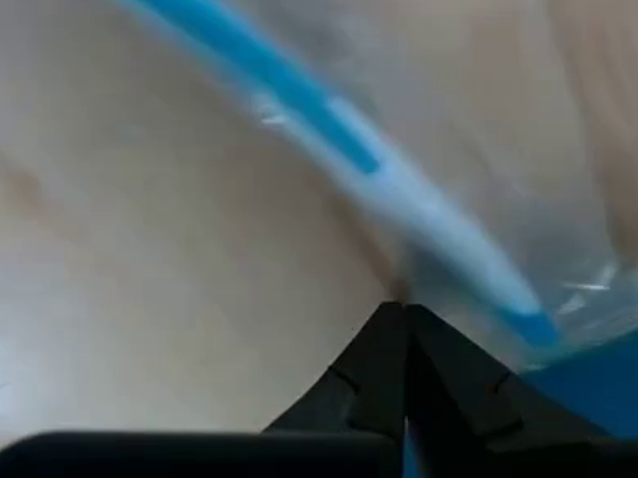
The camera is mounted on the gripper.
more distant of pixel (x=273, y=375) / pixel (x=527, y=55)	pixel (x=273, y=375)
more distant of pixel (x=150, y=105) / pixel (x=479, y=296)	pixel (x=479, y=296)
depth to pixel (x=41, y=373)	0.11 m
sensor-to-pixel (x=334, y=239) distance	0.10 m
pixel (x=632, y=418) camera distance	0.11 m
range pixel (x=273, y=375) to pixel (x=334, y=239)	0.04 m
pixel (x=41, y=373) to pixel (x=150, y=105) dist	0.06 m
